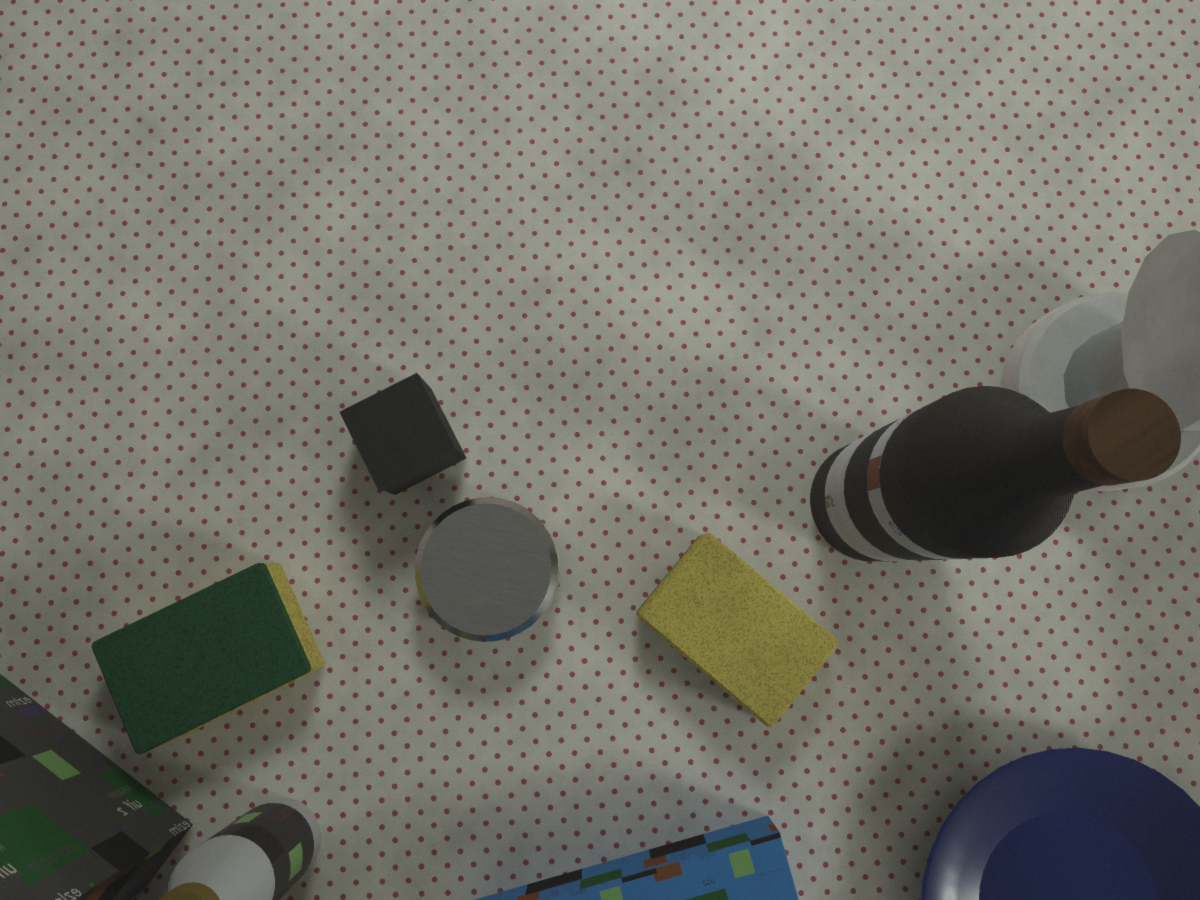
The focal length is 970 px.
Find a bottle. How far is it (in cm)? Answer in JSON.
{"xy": [984, 473], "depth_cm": 38.2}
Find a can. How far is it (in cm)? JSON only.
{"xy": [487, 569], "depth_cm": 56.8}
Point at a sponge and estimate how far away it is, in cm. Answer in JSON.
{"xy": [737, 628], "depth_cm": 56.5}
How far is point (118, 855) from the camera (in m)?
0.504
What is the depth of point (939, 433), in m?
0.410
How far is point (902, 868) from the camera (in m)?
0.582
